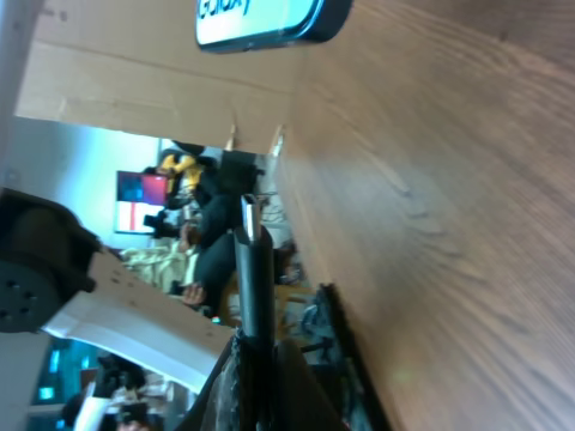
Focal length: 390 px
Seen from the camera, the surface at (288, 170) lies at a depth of seven hundred ninety-six millimetres.
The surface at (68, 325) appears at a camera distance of two hundred eighty-eight millimetres.
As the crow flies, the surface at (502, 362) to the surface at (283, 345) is two hundred seventy-seven millimetres.
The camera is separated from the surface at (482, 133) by three hundred thirty-five millimetres.
